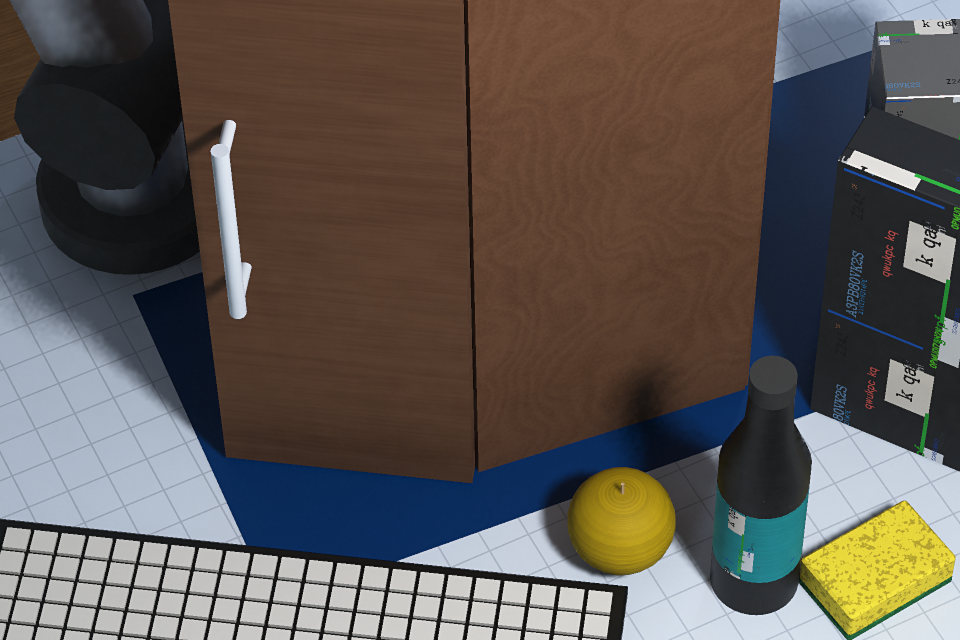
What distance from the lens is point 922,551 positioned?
225.2 cm

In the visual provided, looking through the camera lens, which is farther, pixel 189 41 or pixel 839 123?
pixel 839 123

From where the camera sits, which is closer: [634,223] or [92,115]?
[634,223]

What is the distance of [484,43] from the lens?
1.987 metres

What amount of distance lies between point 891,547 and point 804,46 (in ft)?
1.581

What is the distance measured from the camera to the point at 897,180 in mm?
2133

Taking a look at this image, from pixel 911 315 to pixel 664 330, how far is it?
6.71 inches

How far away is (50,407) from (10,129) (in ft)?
3.949

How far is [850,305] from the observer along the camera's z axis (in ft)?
7.380

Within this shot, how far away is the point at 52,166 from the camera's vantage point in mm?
2382

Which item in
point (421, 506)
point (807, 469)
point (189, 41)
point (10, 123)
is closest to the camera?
point (189, 41)

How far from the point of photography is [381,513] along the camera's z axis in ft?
7.585

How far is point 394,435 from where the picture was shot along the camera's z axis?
2290 millimetres

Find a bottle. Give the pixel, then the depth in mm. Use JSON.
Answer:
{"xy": [761, 497], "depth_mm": 2149}

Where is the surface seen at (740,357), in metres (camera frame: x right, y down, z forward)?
(0.182, 0.026, 2.340)

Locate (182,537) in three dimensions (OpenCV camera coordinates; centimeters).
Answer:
(-20.4, 14.9, 230.3)

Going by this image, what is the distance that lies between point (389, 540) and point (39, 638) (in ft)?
0.812

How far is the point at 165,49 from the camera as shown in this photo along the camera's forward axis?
2341 mm
